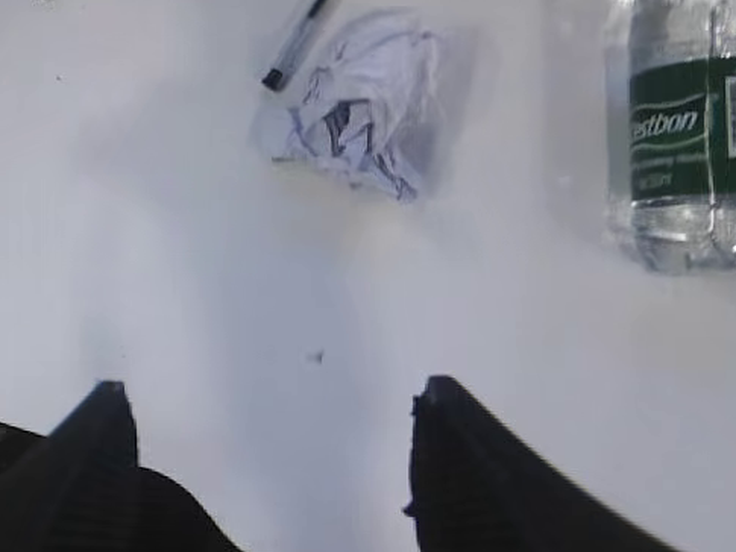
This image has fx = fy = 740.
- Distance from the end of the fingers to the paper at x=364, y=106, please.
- 20.7 centimetres
